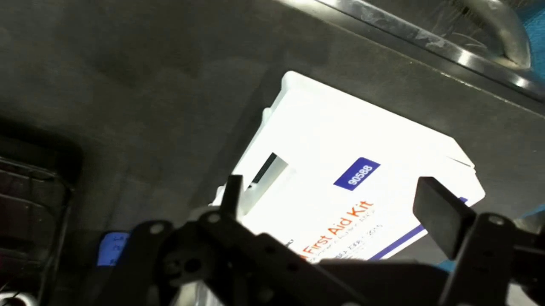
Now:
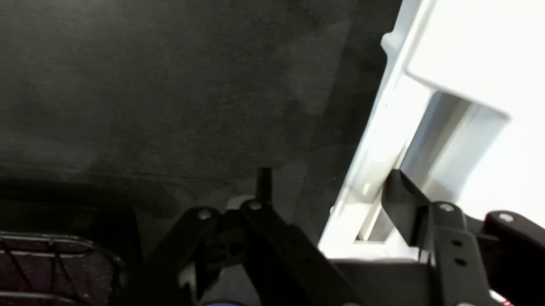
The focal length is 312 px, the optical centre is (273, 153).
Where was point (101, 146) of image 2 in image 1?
[75, 114]
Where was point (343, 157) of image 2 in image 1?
[233, 161]
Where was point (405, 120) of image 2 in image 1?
[258, 160]
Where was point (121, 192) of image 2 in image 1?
[78, 144]
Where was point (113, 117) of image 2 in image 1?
[91, 101]
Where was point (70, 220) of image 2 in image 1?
[44, 158]
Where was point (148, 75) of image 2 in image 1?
[124, 86]
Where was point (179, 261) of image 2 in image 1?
on the gripper
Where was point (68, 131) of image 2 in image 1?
[55, 99]
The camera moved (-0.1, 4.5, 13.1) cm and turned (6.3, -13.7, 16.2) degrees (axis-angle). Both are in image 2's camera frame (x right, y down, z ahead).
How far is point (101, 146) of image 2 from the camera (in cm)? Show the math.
Same point in image 1: (75, 114)
Lens distortion: small
With the camera's turn undone = (75, 114) rotated by (-6.3, 13.7, -16.2) degrees = (168, 191)
Parallax in x = 168 − 101 = 67 px
Pixels from centre = 168 − 273 = -105 px
Depth = (focal length × move right − pixels from centre × move ahead) / parallax = (312 × (-0.1) − (-105) × 13.1) / 67 = (-31.2 − (-1375.5)) / 67 = 1344.3 / 67 = 20.1 cm
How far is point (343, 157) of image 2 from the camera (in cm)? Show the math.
Same point in image 1: (233, 161)
Lens distortion: small
With the camera's turn undone = (233, 161) rotated by (-6.3, 13.7, -16.2) degrees = (316, 196)
Parallax in y = 196 − 157 = 39 px
Pixels from centre = 196 − 153 = 43 px
Depth = (focal length × move down − pixels from centre × move ahead) / parallax = (312 × 4.5 − 43 × 13.1) / 39 = (1404 − 563.3) / 39 = 840.7 / 39 = 21.6 cm
